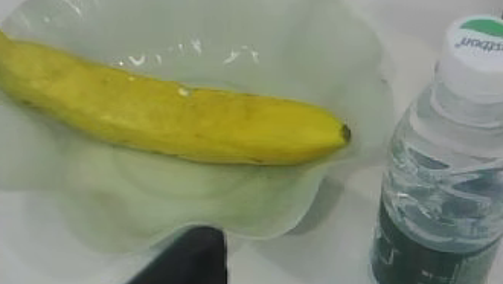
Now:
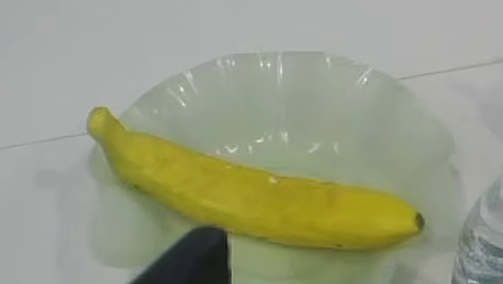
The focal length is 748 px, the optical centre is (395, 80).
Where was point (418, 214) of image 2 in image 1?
[344, 126]
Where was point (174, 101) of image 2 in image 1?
[67, 8]
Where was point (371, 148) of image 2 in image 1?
[293, 57]
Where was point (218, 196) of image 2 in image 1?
[122, 111]
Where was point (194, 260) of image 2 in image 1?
on the gripper
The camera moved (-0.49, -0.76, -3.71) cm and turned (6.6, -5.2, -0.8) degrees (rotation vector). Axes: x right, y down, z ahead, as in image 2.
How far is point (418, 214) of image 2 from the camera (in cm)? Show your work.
Match in image 1: (344, 126)
Lens distortion: small
Corrected for the turn = (344, 126) rotated by (-6.6, 5.2, 0.8) degrees = (411, 213)
Disparity in x = 411 - 418 = -7 px, too small to triangulate
Depth by eye ≈ 44.1 cm
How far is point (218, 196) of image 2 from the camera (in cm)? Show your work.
Match in image 1: (122, 111)
Lens distortion: small
Corrected for the turn = (122, 111) rotated by (-6.6, 5.2, 0.8) degrees = (193, 193)
Disparity in x = 193 - 218 = -25 px
Pixels from centre = 193 - 395 = -202 px
Depth = (focal length * move right - pixels from centre * move ahead) / disparity = (748 * (-0.49) - (-202) * (-3.71)) / (-25) = (-366.52 - 749.42) / (-25) = -1115.94 / (-25) = 44.6 cm
